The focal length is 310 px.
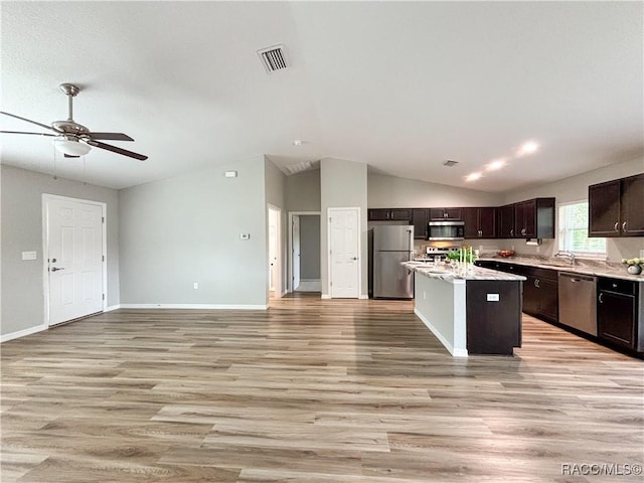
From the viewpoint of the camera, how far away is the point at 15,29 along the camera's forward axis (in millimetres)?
2111

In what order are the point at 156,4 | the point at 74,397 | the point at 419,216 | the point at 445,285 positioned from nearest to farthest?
the point at 156,4
the point at 74,397
the point at 445,285
the point at 419,216

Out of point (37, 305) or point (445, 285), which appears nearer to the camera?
point (445, 285)

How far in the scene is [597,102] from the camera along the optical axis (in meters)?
2.89

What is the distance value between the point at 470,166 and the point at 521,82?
2.97 m

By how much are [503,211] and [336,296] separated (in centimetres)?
423

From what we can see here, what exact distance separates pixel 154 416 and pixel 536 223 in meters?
6.43

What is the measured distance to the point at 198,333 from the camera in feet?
14.5

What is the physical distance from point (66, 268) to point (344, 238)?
515 centimetres

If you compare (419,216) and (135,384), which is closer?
(135,384)

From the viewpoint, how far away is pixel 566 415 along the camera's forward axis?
7.49ft

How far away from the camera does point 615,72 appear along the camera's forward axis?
2479 mm

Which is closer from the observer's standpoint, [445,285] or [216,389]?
[216,389]

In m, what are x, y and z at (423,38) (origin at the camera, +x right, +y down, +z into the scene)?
(0.80, -1.61, 2.46)

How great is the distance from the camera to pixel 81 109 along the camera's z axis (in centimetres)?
320

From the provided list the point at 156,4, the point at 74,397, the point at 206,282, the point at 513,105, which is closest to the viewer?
the point at 156,4

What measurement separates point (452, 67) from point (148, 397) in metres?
3.89

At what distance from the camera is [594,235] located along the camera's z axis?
4.24 m

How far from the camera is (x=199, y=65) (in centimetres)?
285

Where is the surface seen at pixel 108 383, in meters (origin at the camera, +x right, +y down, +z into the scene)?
(-1.98, 1.32, 2.86)

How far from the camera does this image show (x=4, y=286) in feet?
13.8

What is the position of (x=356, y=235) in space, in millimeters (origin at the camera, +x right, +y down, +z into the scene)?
(786, -125, 6988)

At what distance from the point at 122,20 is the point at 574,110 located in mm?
4045
